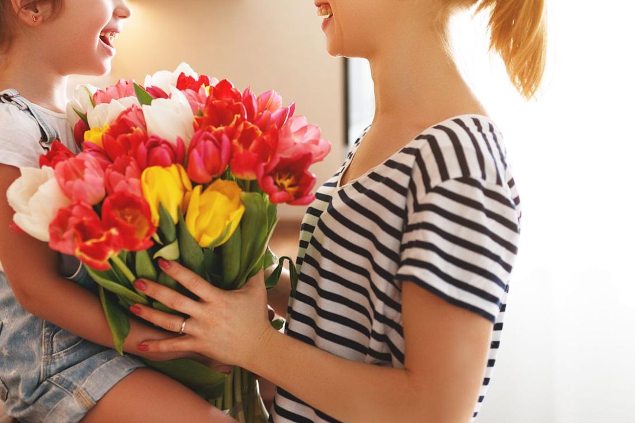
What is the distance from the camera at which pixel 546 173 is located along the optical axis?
265cm

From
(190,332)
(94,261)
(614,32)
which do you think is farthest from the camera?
(614,32)

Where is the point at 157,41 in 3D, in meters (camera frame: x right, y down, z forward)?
(-0.52, -0.55, 2.79)

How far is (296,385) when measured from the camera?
104 centimetres

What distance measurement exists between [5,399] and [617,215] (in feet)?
6.43

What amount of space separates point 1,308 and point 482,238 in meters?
0.69

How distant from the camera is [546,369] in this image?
275cm

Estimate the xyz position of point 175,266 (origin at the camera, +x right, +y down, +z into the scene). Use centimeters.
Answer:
(-16, 6, 101)

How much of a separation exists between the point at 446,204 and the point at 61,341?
1.82 ft

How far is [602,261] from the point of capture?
266cm

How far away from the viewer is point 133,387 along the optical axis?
1.13m

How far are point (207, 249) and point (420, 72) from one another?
35 cm

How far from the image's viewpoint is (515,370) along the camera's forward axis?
2.75 m

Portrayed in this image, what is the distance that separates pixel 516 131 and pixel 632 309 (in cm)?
64

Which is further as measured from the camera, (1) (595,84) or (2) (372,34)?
(1) (595,84)

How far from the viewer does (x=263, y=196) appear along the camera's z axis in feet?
3.32

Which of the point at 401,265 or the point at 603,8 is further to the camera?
the point at 603,8

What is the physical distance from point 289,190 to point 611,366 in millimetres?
1992

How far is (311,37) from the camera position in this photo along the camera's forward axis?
268 centimetres

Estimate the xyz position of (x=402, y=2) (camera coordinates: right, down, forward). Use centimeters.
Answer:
(11, -27, 111)

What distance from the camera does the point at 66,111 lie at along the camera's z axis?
1247 mm

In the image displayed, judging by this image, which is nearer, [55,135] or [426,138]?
[426,138]

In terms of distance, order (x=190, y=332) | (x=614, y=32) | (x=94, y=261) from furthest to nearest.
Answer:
(x=614, y=32) > (x=190, y=332) > (x=94, y=261)
